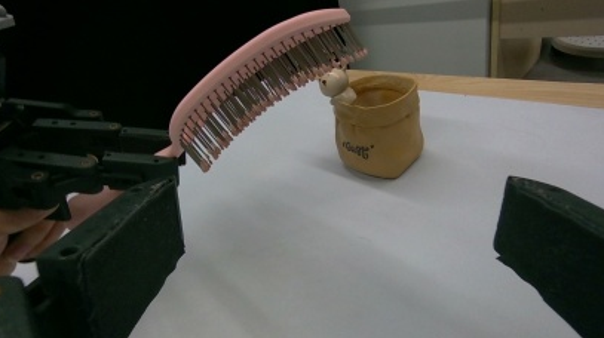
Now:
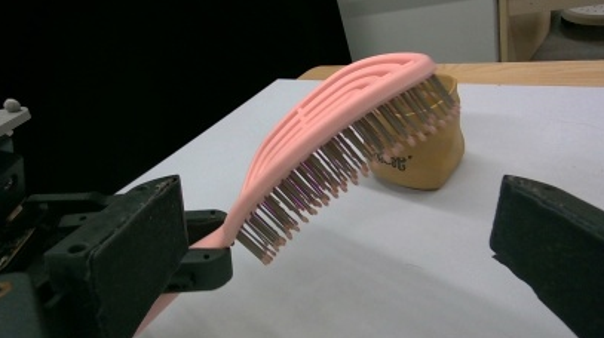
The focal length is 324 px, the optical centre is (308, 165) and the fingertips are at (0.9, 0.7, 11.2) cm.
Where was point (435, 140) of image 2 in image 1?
[395, 133]
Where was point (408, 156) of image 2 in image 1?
[371, 145]
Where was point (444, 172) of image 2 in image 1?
[402, 164]
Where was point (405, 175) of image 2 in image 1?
[368, 163]
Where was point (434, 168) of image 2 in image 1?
[393, 159]
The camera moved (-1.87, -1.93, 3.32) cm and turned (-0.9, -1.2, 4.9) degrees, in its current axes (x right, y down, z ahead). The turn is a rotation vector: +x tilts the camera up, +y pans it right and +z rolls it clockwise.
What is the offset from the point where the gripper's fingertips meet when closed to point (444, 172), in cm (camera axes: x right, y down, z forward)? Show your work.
In image 1: (402, 164)
Lens distortion: small
Corrected for the turn = (402, 164) rotated by (0.9, 1.2, -4.9) degrees = (409, 151)
Parallax in x = 409 − 444 = -35 px
Pixels from centre = 409 − 308 = 101 px
Depth = (focal length × move right − pixels from centre × move ahead) / parallax = (324 × (-1.87) − 101 × 3.32) / (-35) = (-605.88 − 335.32) / (-35) = -941.2 / (-35) = 26.9 cm
Right of the camera = (x − centre x) × depth / focal length = (444 − 308) × 26.9 / 324 = 11.3 cm
Down from the camera = (y − centre y) × depth / focal length = (172 − 165) × 26.9 / 324 = 0.6 cm
Offset = (right, down, depth) − fingertips = (11.3, 0.6, 26.9) − (0.9, 0.7, 11.2) = (10.4, -0.1, 15.7) cm
Between the fingers? no
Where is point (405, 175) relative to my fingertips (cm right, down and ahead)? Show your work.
In image 1: (368, 163)
Lens distortion: small
Corrected for the turn = (368, 163) rotated by (0.9, 1.2, -4.9) degrees = (374, 152)
Parallax in x = 374 − 405 = -31 px
Pixels from centre = 374 − 308 = 66 px
Depth = (focal length × move right − pixels from centre × move ahead) / parallax = (324 × (-1.87) − 66 × 3.32) / (-31) = (-605.88 − 219.12) / (-31) = -825 / (-31) = 26.6 cm
Right of the camera = (x − centre x) × depth / focal length = (405 − 308) × 26.6 / 324 = 8.0 cm
Down from the camera = (y − centre y) × depth / focal length = (175 − 165) × 26.6 / 324 = 0.8 cm
Offset = (right, down, depth) − fingertips = (8.0, 0.8, 26.6) − (0.9, 0.7, 11.2) = (7.1, 0.1, 15.4) cm
Between the fingers? no
